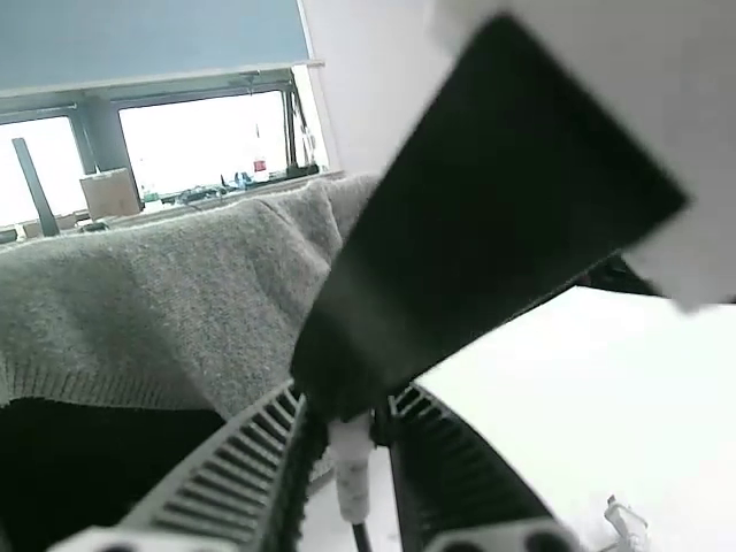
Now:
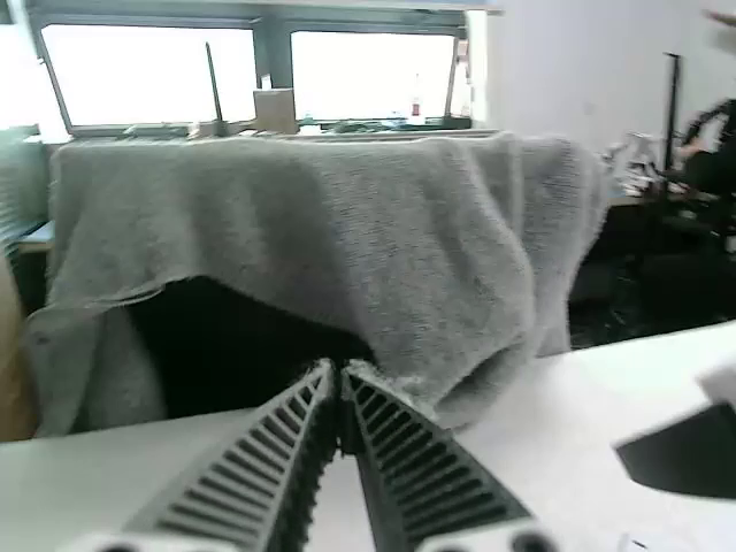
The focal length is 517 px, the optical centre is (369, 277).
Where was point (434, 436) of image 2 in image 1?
on the gripper
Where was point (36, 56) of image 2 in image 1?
out of view
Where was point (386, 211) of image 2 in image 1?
[210, 280]
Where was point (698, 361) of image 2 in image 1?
[540, 344]
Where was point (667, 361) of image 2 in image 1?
[515, 351]
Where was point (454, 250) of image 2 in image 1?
[287, 302]
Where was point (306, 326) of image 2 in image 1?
[157, 416]
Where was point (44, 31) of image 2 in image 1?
out of view
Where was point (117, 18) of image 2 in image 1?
out of view
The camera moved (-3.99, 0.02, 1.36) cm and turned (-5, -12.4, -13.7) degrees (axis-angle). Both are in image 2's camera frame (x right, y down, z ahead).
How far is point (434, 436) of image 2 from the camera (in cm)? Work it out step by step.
Match in image 1: it moves with the camera, so can't triangulate
Depth by eye ≈ 10.1 cm
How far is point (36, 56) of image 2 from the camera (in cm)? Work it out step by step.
Match in image 1: out of view, so can't triangulate
Depth by eye ≈ 204.4 cm
